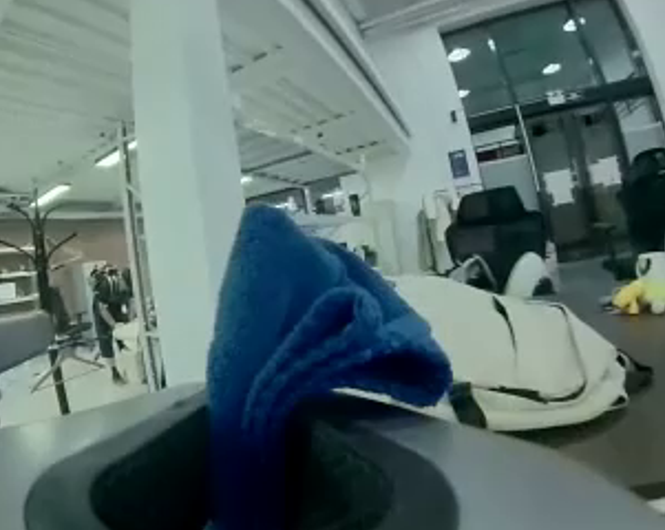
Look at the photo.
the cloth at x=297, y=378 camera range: 0.3ft
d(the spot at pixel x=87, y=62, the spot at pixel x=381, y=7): 18.1ft
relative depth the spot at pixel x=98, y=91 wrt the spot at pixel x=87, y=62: 1.3ft
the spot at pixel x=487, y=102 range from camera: 17.6ft
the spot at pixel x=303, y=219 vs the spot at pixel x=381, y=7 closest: the spot at pixel x=303, y=219
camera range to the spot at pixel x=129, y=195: 4.2ft
